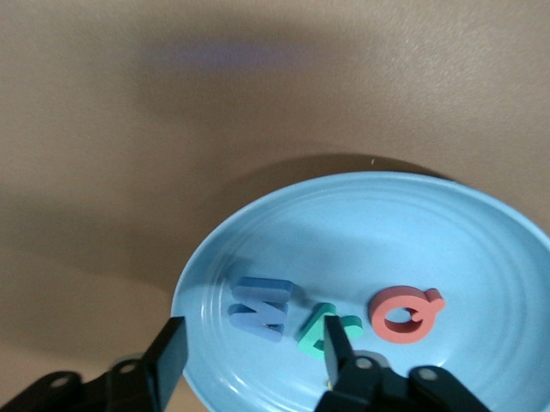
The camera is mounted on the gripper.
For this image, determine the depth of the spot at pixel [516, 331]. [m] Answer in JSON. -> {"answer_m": 0.17}
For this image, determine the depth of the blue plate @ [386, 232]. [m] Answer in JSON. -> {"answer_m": 0.16}
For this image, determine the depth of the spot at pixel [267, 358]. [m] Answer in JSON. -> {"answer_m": 0.20}
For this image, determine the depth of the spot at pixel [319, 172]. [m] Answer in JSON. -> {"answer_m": 0.15}
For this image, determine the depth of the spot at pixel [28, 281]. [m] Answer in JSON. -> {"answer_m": 0.21}
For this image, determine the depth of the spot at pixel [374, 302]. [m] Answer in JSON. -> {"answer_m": 0.17}
